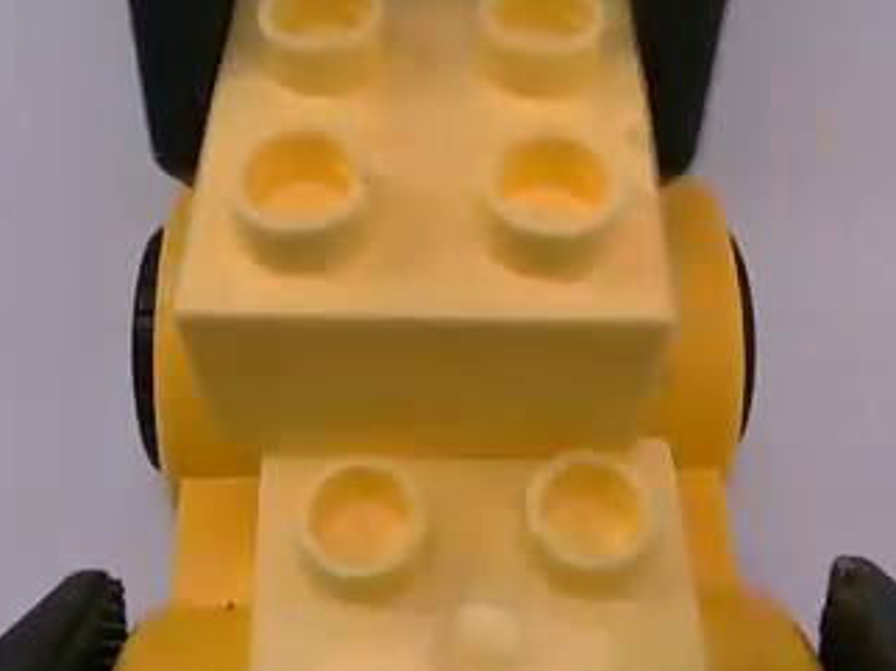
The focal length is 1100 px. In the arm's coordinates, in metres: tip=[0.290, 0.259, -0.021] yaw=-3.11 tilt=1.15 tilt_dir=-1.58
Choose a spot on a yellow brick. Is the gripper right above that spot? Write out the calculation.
Yellow brick: pixel (427, 360)
Spot straight below the gripper: (470, 633)
Offset right in the image ≈ -0.005 m
Offset up in the image ≈ 0.007 m
Image right, in the arm's axes = (cos(yaw), sin(yaw)) = (cos(-3.11), sin(-3.11)) = (-1.000, -0.032)
Image up, in the arm's axes = (-sin(yaw), cos(yaw)) = (0.032, -1.000)
Move = offset right × image right + offset up × image up = -0.005 × (-1.000, -0.032) + 0.007 × (0.032, -1.000) = (0.005, -0.007) m
Target = tip + move = (0.290, 0.259) + (0.005, -0.007) = (0.295, 0.252) m
Length of the move = √(0.005² + (-0.007)²) = 0.009 m
Lined up (within 0.02 m)? 0.009 < 0.02, so yes
